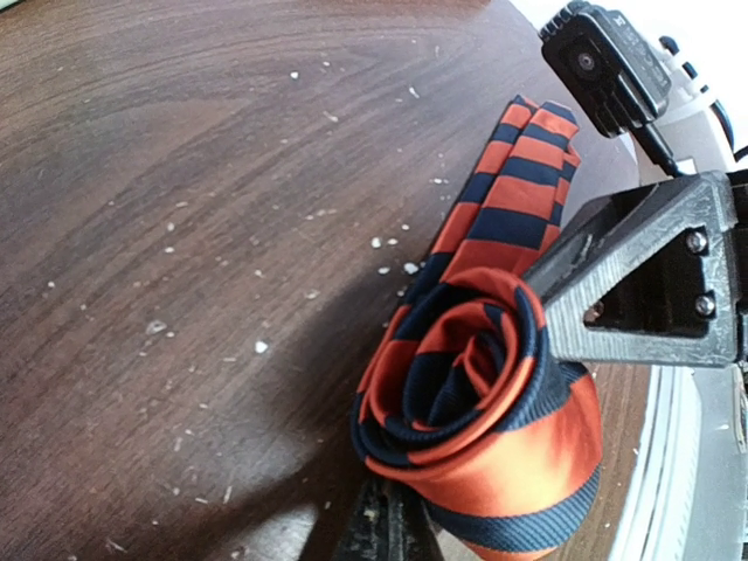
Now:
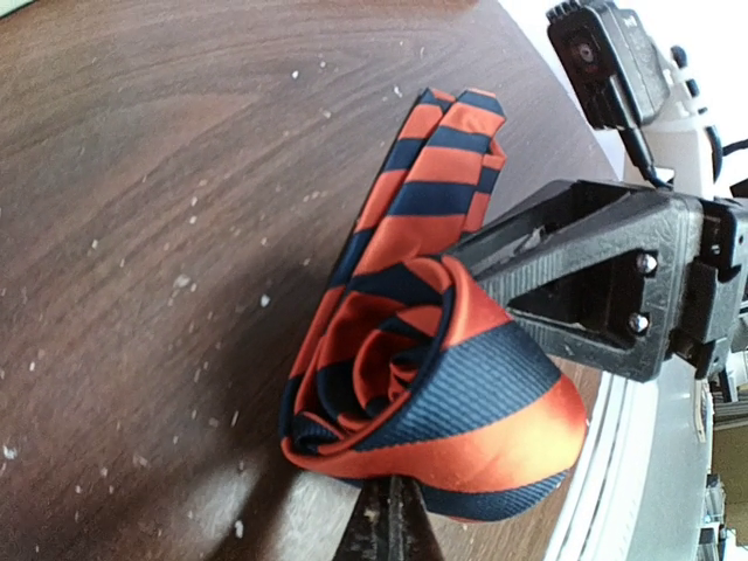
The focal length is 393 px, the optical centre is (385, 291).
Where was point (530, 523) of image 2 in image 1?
out of view
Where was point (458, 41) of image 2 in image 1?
[474, 40]
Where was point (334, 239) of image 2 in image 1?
[347, 265]
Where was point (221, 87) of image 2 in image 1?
[206, 91]
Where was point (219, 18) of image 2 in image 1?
[205, 17]
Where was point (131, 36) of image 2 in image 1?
[104, 41]
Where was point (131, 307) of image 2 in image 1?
[95, 362]
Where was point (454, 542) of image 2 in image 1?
out of view
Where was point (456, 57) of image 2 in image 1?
[474, 57]
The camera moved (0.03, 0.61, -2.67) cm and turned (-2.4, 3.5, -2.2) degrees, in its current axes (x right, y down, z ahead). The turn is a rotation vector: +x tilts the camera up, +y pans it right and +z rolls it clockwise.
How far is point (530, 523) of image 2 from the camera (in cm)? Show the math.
In image 1: out of view, so can't triangulate
Estimated depth ≈ 17.2 cm
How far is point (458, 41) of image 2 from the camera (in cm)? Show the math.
In image 1: (474, 40)
Lens distortion: too large to triangulate
Estimated depth ≈ 28.3 cm
